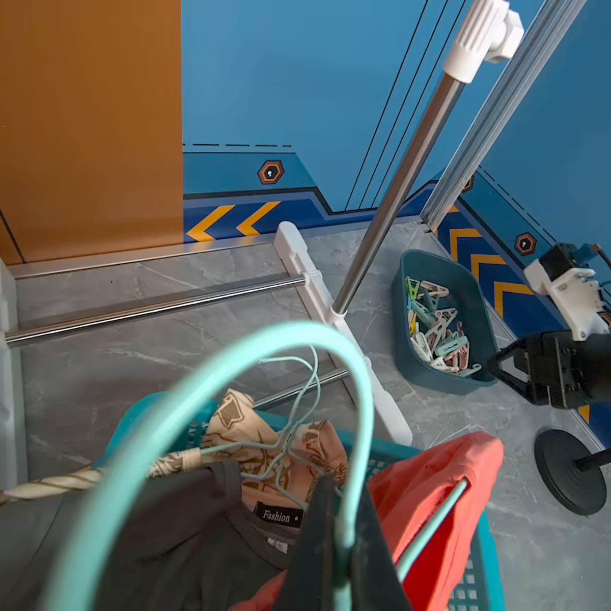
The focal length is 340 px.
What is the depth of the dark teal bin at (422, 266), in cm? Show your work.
Physical size: about 25.1 cm
Edge pixels: (440, 256), (448, 393)
Size in the image = sqrt((448 - 440)^2 + (393 - 256)^2) = 137 px
Depth = focal length * physical size / size in the image = 340 * 25.1 / 137 = 62.3 cm
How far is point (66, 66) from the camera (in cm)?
33.8
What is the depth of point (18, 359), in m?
0.37
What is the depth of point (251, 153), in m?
0.52
